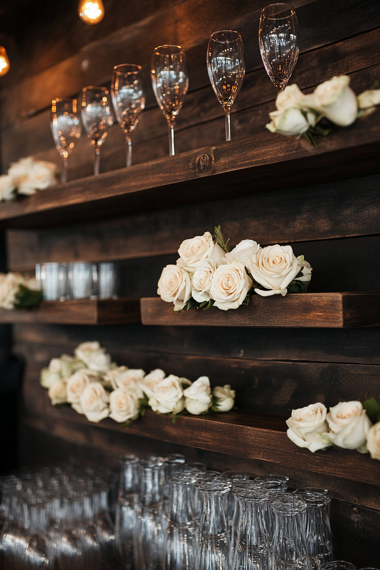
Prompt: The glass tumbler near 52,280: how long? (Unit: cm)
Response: 9.3

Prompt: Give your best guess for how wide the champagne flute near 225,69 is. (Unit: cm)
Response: 7.1

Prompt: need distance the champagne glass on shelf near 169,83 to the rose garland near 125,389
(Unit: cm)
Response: 63.6

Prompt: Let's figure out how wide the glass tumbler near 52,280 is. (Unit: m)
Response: 0.064

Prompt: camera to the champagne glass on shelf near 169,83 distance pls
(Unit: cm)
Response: 161.8

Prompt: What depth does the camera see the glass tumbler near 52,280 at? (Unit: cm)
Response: 194.9

